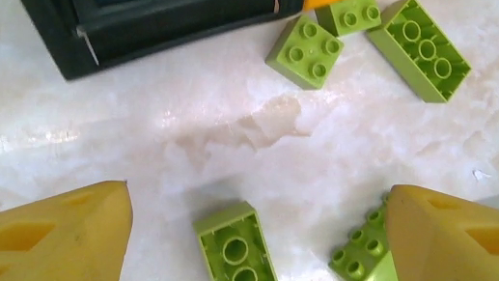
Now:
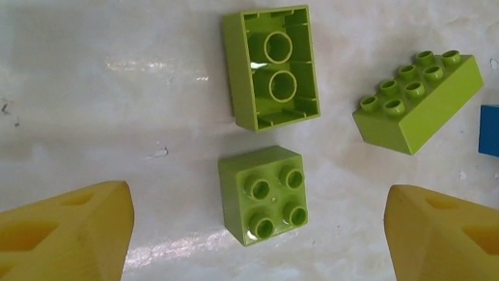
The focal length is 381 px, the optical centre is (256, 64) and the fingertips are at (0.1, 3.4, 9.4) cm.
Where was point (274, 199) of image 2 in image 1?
out of view
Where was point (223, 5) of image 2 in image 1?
[193, 208]
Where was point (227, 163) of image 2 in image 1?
out of view
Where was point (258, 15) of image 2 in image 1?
[212, 233]
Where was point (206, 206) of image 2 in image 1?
out of view
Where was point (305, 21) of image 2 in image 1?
[256, 223]
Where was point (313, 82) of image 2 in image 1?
[271, 272]
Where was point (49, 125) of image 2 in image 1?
out of view
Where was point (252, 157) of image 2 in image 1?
out of view
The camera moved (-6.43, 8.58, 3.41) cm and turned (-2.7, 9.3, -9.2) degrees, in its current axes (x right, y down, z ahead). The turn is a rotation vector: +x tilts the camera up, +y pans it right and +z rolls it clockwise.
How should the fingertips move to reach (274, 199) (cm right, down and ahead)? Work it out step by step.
Same point in image 1: out of view, so can't triangulate
Depth ≈ 15.7 cm
Right of the camera = (x - centre x) * depth / focal length = (274 - 256) * 15.7 / 381 = 0.7 cm
Down from the camera = (y - centre y) * depth / focal length = (199 - 64) * 15.7 / 381 = 5.6 cm
From the fingertips = (right, down, depth) - fingertips = (0.7, 5.6, 15.7) - (0.1, 3.4, 9.4) = (0.6, 2.2, 6.3) cm
Would closing now pinch that exact spot? no
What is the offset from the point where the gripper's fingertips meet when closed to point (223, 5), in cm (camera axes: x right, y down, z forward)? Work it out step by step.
Same point in image 1: (193, 208)
Lens distortion: small
Without the rotation = (193, 208) rotated by (2.7, -9.3, 9.2) degrees = (107, 177)
Parallax in y = 177 - 5 = 172 px
Pixels from centre = 177 - 64 = 113 px
Depth = (focal length * move down - pixels from centre * move ahead) / parallax = (381 * 8.58 - 113 * 3.41) / 172 = (3268.98 - 385.33) / 172 = 2883.65 / 172 = 16.8 cm
Right of the camera = (x - centre x) * depth / focal length = (223 - 256) * 16.8 / 381 = -1.5 cm
Down from the camera = (y - centre y) * depth / focal length = (5 - 64) * 16.8 / 381 = -2.6 cm
From the fingertips = (right, down, depth) - fingertips = (-1.5, -2.6, 16.8) - (0.1, 3.4, 9.4) = (-1.6, -6.0, 7.4) cm
Would closing now pinch that exact spot? no
